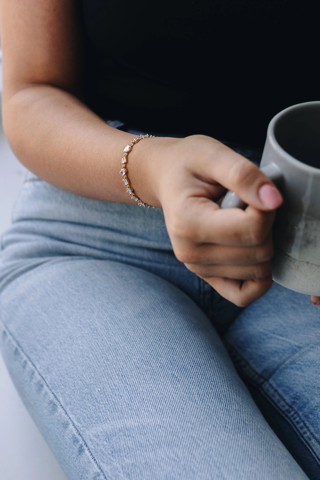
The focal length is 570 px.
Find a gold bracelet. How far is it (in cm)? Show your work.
Position in the image: (125, 171)
Edges: (131, 141), (138, 204)
Apparent span = sqrt((138 - 131)^2 + (204 - 141)^2) = 63 px
True span ≈ 5.3 cm
Distance = focal length * true span / apparent span = 570 * 5.3 / 63 = 48.0 cm
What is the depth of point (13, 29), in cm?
55.5
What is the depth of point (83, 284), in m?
0.54
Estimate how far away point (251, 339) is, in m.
0.57
